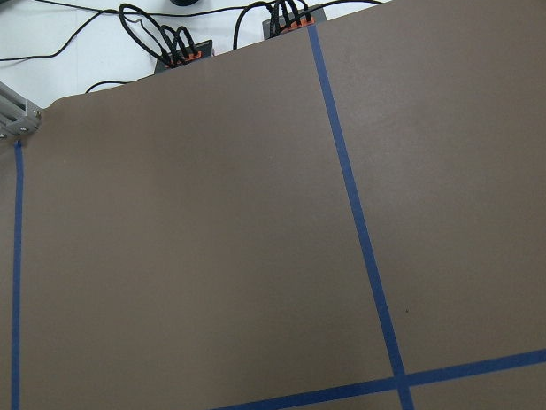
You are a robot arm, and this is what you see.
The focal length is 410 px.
Q1. How far is the surface at <39, 147> from me, looking through this camera? A rough figure will do.
A1. About 0.52 m from the camera.

Q2. Would the surface at <239, 364> be more than 1 m from the camera in this shot?
A2. no

Q3. Between the surface at <39, 147> and the surface at <239, 364>, how far is it? A rough figure will do.
A3. Just about 0.38 m.

Q4. Quick one: depth of the surface at <383, 78>? A rough figure will do.
A4. It's roughly 0.45 m from the lens.

